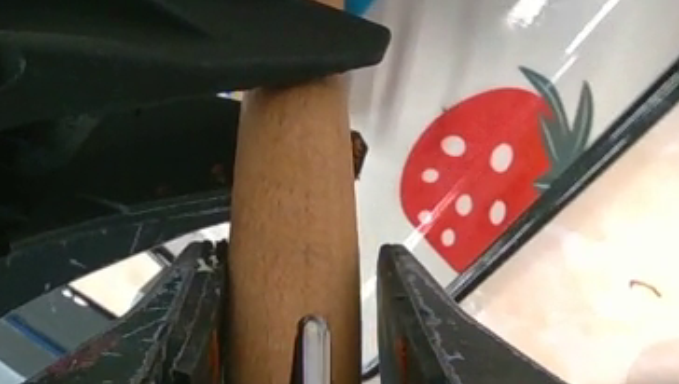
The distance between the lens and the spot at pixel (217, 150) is 177 mm.
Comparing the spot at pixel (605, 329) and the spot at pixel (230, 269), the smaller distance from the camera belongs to the spot at pixel (230, 269).
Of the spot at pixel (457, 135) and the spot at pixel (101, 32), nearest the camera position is the spot at pixel (101, 32).
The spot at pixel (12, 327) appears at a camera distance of 487 mm.
